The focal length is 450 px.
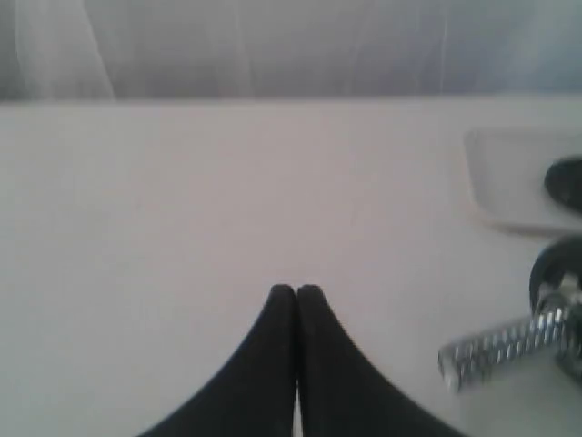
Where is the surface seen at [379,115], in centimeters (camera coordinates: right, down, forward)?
(13.3, -12.2, 65.9)

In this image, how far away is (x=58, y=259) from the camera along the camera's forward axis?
16.66 inches

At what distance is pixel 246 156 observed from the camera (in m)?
0.58

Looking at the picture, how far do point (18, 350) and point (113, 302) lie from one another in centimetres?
7.2

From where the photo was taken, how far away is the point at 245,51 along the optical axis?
0.73 m

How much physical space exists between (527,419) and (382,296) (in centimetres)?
12.4

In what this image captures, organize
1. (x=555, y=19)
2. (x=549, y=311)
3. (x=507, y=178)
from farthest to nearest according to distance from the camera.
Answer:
(x=555, y=19) > (x=507, y=178) > (x=549, y=311)

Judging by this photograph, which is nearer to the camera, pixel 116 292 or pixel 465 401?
pixel 465 401

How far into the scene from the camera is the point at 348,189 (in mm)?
495

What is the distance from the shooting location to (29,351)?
0.33 metres

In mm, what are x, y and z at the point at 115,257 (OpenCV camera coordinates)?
(-162, 55, 421)

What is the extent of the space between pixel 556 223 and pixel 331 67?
43.5 centimetres

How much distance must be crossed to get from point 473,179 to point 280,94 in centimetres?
38.7

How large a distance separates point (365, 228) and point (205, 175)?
213 millimetres

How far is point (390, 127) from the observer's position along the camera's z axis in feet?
2.04

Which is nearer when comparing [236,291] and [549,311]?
[549,311]

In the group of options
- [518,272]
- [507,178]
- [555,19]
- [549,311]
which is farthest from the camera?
[555,19]

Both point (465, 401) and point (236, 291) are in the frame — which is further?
point (236, 291)

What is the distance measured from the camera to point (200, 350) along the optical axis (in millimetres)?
326

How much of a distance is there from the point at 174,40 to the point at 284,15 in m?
0.19

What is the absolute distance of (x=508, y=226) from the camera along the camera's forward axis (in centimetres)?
41.8

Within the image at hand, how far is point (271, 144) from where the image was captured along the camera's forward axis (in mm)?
602

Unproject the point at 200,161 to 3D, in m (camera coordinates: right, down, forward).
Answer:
(-0.113, -0.047, 0.572)
